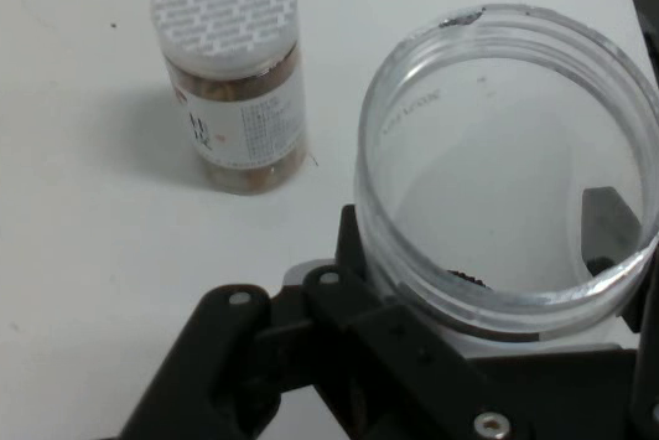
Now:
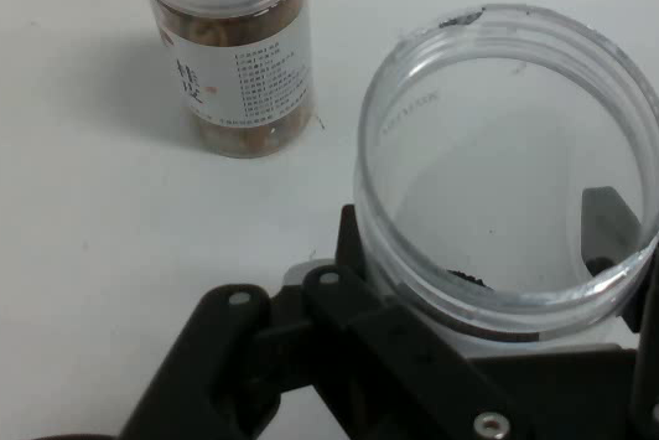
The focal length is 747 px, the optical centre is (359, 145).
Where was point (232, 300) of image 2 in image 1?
on the gripper
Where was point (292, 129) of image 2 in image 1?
[290, 168]
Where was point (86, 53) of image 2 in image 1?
[103, 108]
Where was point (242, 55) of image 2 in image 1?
[246, 108]
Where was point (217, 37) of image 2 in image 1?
[225, 94]
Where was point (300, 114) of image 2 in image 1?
[296, 155]
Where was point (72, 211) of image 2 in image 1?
[99, 248]
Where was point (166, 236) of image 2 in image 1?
[183, 267]
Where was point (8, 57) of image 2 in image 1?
[34, 114]
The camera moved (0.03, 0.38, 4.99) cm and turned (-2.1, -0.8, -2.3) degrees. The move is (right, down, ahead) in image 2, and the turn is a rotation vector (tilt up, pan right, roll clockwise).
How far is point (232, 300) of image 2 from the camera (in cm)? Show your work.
In image 1: it moves with the camera, so can't triangulate
Estimated depth ≈ 13.7 cm
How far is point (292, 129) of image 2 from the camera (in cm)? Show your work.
In image 1: (290, 168)
Lens distortion: small
Without the rotation = (290, 168) rotated by (2.1, 0.8, 2.3) degrees = (300, 138)
Shift in y = 138 - 129 = 9 px, too small to triangulate
Estimated depth ≈ 35.8 cm
